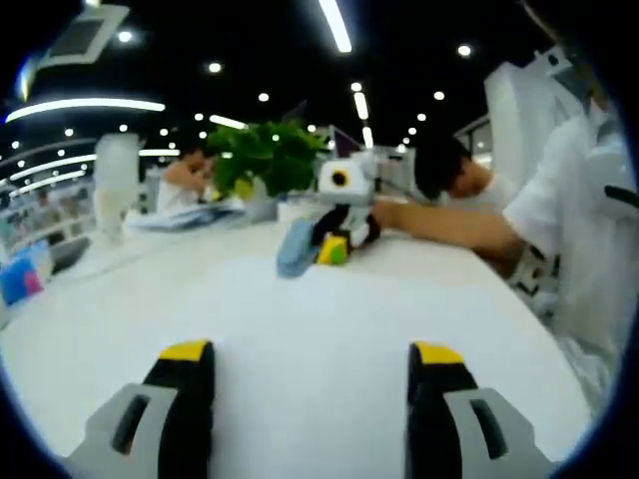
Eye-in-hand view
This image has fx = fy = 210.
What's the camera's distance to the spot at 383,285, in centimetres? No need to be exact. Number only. 20
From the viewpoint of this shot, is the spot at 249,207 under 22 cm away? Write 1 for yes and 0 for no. 0
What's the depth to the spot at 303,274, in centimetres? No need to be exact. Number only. 23
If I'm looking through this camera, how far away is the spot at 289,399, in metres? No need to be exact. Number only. 0.08
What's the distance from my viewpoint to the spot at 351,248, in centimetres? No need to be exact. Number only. 26
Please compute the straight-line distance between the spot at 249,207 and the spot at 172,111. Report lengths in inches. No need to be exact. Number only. 197
